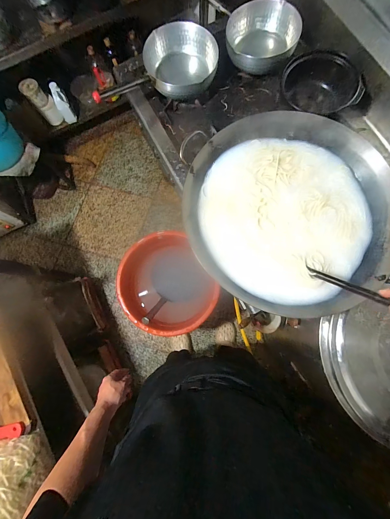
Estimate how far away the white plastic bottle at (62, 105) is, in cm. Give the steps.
Opposite edges: (51, 81), (72, 123)
Actual span ≈ 28.3 cm
Span in the image = √((72 − 51)² + (123 − 81)²) = 47 px
Focal length ≈ 230 px
Depth = focal length × actual span / span in the image = 230 × 28.3 / 47 = 138.5 cm
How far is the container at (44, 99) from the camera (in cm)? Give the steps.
Opposite edges: (22, 80), (62, 124)
Actual span ≈ 34.0 cm
Span in the image = √((62 − 22)² + (124 − 80)²) = 59 px
Depth = focal length × actual span / span in the image = 230 × 34.0 / 59 = 132.5 cm
